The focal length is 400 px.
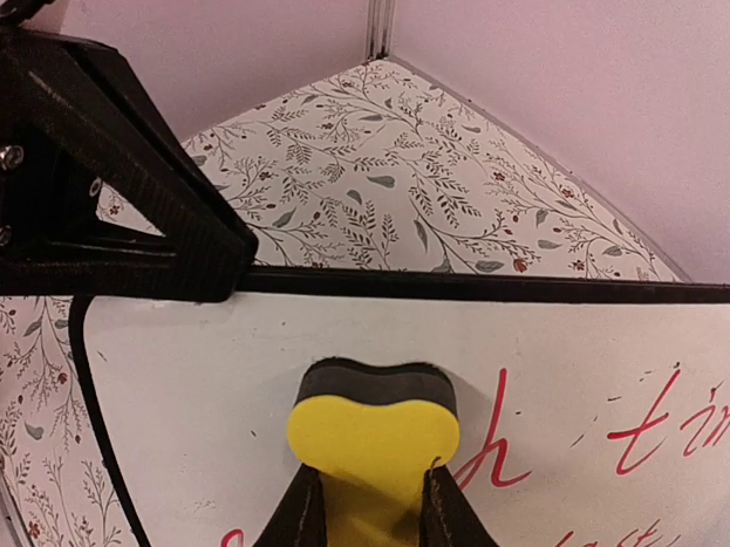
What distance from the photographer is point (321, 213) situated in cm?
40.4

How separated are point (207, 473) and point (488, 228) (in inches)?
14.44

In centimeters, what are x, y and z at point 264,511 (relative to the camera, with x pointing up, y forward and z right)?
(-7.5, 10.8, -3.2)

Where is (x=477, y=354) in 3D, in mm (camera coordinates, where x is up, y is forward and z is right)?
(-20, 95, 28)

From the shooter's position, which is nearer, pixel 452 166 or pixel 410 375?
pixel 410 375

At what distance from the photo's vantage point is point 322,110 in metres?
0.50

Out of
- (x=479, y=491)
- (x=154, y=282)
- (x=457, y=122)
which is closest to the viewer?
(x=154, y=282)

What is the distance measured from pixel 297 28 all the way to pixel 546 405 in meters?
0.59

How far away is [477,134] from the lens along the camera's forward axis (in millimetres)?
495

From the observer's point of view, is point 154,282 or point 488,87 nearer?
point 154,282

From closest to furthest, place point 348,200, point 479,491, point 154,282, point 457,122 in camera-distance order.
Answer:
point 154,282 < point 479,491 < point 348,200 < point 457,122

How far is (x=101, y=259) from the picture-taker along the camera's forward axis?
8.1cm

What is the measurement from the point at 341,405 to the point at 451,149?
446 mm

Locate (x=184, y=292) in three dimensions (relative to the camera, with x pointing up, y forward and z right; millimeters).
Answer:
(-4, 86, -42)

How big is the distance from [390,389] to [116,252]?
0.07 meters

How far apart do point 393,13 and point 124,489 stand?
0.70m

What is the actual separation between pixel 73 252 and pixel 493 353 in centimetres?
11.0

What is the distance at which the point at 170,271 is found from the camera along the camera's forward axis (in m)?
0.08

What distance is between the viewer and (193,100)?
47.0 cm

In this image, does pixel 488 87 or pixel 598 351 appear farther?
pixel 488 87

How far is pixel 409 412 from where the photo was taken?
0.08 meters

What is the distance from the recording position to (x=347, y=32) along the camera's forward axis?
0.58 meters

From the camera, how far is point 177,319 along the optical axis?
0.09m
